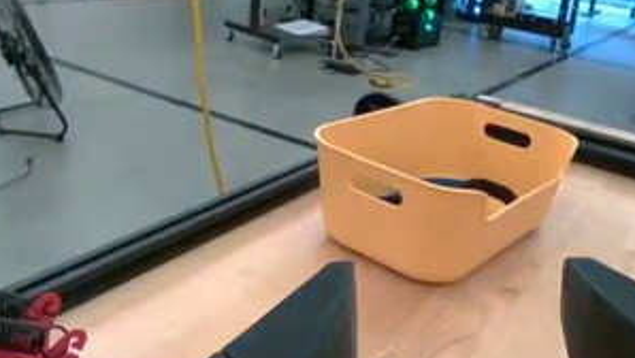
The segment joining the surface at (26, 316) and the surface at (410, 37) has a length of 4.95 meters.
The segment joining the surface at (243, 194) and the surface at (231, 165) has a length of 2.27 meters.
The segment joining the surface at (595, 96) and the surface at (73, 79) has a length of 2.88 meters.
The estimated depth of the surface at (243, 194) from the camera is 0.53 meters.
